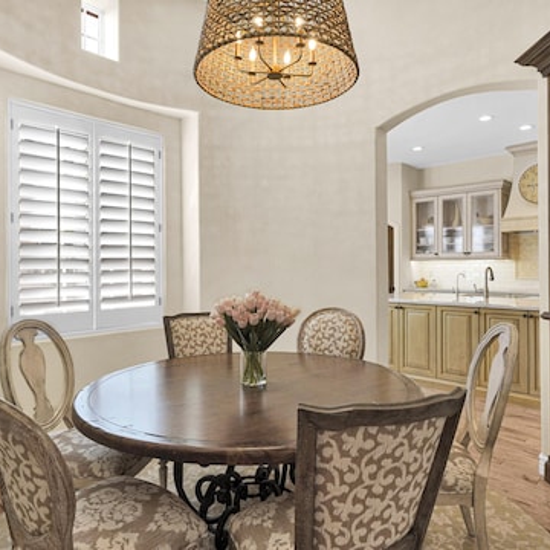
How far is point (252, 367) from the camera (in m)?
2.03
